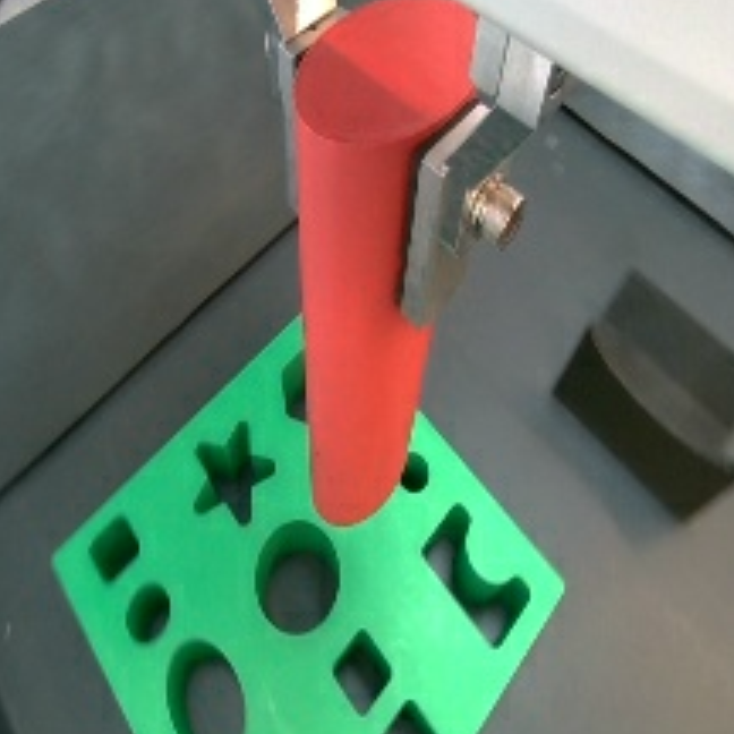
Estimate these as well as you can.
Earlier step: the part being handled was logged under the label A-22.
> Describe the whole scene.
A gripper with metal fingers holds a long red cylinder over a green board cut with holes of different shapes, including a star, circles and squares. The board rests on a dark grey surface. A black block with a curved face sits off to the right.
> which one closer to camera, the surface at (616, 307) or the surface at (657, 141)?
the surface at (616, 307)
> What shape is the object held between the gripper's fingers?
A cylinder
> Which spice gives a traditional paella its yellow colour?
Saffron
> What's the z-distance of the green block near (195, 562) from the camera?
33.3 centimeters
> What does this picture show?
A metal gripper holds a red cylinder above a green board with variously shaped holes.
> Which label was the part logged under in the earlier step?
A-22
